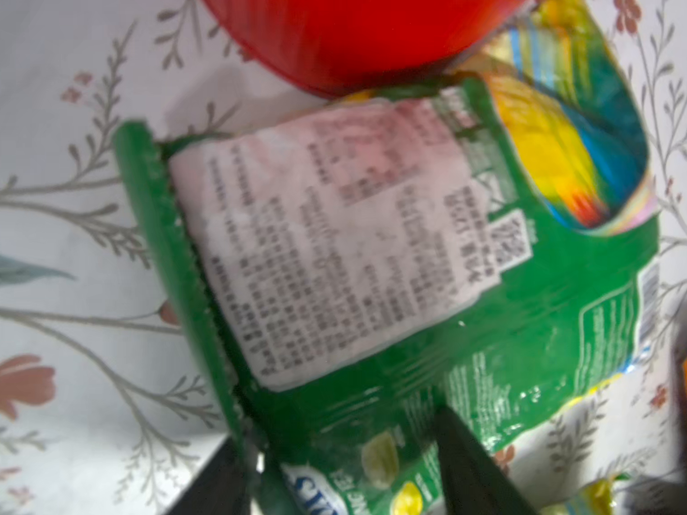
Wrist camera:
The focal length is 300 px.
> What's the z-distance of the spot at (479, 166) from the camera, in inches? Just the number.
2.8
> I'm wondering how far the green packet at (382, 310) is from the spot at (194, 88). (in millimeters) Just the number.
78
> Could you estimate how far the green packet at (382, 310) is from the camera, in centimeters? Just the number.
7.3
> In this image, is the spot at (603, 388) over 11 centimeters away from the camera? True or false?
True
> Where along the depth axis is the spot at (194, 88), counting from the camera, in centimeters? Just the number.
8.7
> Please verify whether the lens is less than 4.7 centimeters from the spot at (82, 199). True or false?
False
